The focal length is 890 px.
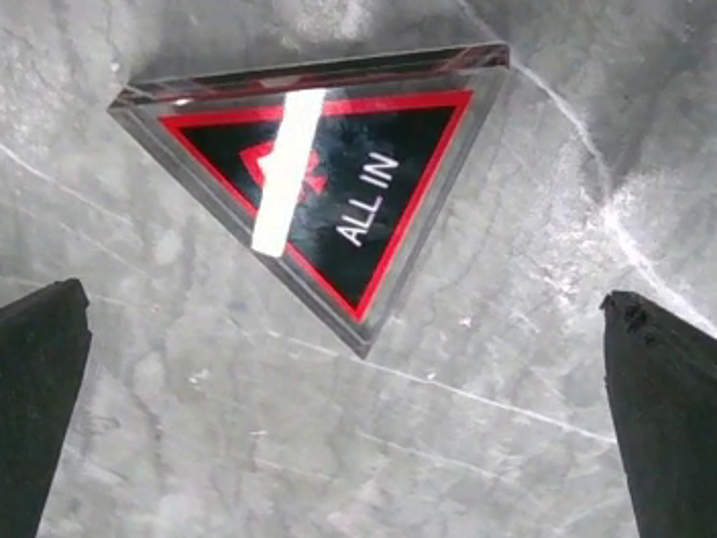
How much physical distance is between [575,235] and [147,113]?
8.2cm

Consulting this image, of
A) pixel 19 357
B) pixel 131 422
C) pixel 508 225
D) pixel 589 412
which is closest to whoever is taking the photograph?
pixel 19 357

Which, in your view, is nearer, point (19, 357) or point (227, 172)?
point (19, 357)

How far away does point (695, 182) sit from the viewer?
15.6 centimetres

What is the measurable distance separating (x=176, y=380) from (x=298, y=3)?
0.100 m

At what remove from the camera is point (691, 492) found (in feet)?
0.354

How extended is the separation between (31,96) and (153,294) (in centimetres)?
5.0

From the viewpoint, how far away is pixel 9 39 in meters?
0.160

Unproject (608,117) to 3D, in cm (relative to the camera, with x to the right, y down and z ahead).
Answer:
(4.3, -2.6, 15.1)

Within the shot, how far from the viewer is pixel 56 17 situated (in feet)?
0.510

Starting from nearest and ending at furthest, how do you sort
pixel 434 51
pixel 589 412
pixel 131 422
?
pixel 434 51
pixel 589 412
pixel 131 422

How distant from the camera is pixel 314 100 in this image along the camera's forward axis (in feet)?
0.493

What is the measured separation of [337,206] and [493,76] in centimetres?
3.8

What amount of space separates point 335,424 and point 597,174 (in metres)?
0.089

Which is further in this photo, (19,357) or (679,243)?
(679,243)

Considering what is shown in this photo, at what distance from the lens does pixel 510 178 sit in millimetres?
161

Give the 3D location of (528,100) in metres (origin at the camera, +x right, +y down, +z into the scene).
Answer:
(0.030, -0.029, 0.151)

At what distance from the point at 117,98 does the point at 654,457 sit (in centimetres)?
11.0

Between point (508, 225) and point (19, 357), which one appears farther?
point (508, 225)

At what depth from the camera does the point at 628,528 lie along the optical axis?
21.7cm

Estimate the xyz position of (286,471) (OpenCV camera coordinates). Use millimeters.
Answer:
(-18, 50, 224)

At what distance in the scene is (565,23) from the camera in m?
0.141

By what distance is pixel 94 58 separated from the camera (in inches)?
6.28
